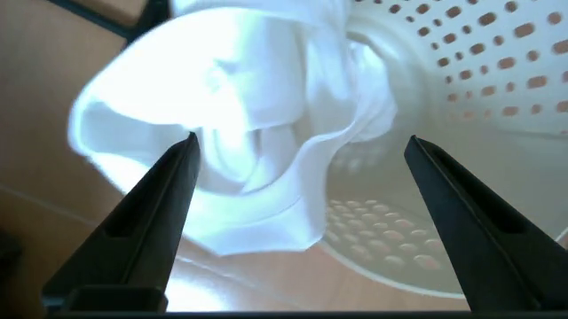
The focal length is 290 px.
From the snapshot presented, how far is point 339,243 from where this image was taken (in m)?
0.27

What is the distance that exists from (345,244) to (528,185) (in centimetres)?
23.6

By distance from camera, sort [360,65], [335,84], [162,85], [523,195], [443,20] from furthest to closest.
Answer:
[360,65], [443,20], [523,195], [335,84], [162,85]

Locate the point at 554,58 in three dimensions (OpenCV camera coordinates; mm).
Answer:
(328, -121, 346)

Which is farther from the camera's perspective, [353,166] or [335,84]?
[353,166]

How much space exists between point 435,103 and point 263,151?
17.11 inches

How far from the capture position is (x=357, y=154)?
546mm

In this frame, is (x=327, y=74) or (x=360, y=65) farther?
(x=360, y=65)

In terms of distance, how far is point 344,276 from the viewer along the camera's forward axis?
0.58 m

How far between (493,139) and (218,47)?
1.361ft

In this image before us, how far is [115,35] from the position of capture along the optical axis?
1.670ft

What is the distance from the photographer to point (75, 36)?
19.83 inches

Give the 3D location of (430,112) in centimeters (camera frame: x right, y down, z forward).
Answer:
(27.2, -8.4, 52.6)

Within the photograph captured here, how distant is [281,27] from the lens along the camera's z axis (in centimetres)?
18.7

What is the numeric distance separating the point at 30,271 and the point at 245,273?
1.261ft

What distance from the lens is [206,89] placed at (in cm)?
19.3

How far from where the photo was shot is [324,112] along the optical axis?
0.23m

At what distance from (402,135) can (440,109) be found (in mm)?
77

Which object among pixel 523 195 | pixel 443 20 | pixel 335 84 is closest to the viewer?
pixel 335 84

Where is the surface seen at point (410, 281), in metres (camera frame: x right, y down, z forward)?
(0.109, 0.104, 0.243)

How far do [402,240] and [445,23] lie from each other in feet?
1.14

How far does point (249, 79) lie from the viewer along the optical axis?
19.6 cm

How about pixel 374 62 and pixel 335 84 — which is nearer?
pixel 335 84
